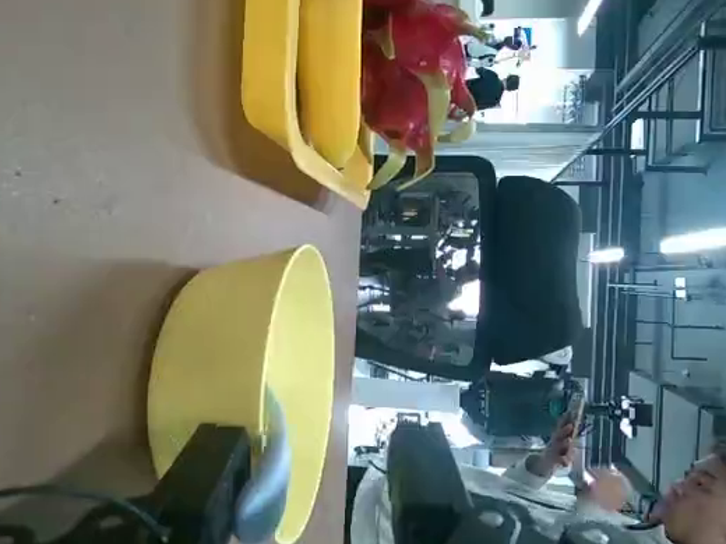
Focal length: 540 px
<question>Taking 85 cm as the threshold, is point (722, 454) beyond it from the camera? Answer in JSON.</question>
<answer>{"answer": true}</answer>
<question>So which is further, point (553, 151) or point (397, 21)? Answer in JSON.</question>
<answer>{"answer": "point (553, 151)"}</answer>
<question>Guess how far point (497, 228) is from the lens. [centimetres] Round it. Answer in JSON.</question>
<answer>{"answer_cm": 121}</answer>
<question>Less than 6.1 cm between the lens and point (76, 327)? Answer in JSON.</question>
<answer>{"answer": false}</answer>
